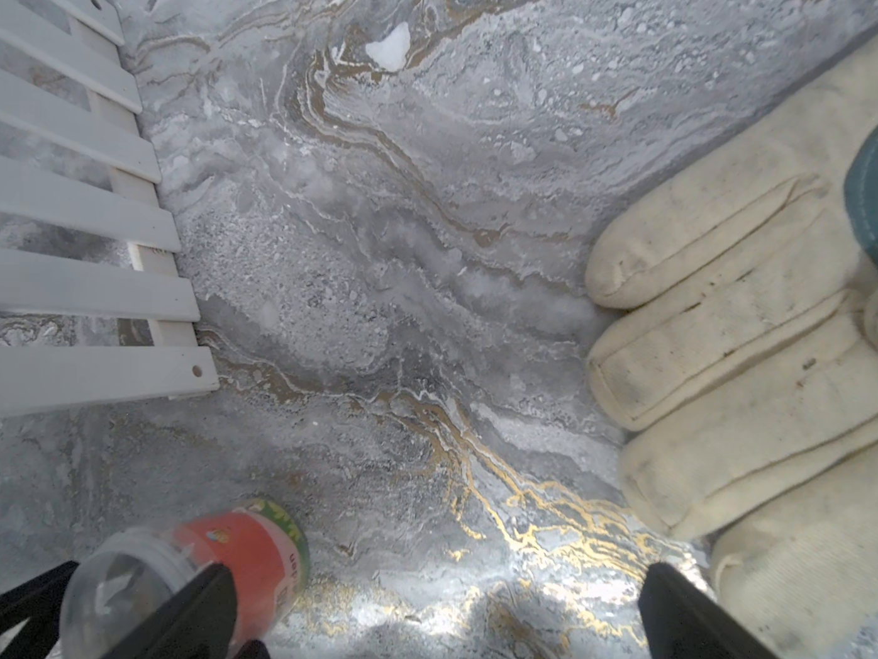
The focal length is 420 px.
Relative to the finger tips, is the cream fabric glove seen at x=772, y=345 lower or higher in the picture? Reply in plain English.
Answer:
In the picture, the cream fabric glove seen at x=772, y=345 appears higher than the finger tips.
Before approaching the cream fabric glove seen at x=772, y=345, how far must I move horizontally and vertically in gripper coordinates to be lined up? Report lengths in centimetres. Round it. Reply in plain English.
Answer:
Aligning the claw with the cream fabric glove seen at x=772, y=345 in the gripper frame takes 11 centimetres to the right and 3 centimetres up.
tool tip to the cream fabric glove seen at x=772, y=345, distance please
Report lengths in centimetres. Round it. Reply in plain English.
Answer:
The distance separating the cream fabric glove seen at x=772, y=345 from the fingertips is 13 centimetres.
